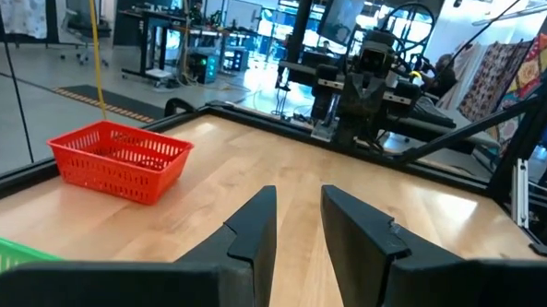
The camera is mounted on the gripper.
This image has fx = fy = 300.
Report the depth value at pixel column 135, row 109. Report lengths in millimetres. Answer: 3180 millimetres
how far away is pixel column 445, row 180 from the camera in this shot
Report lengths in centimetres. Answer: 69.9 centimetres
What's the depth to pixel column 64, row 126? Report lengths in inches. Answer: 97.5 inches
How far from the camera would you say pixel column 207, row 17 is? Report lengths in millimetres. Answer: 4387 millimetres
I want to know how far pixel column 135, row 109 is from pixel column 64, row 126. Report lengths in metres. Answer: 0.798 metres
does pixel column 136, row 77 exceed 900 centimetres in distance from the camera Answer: no
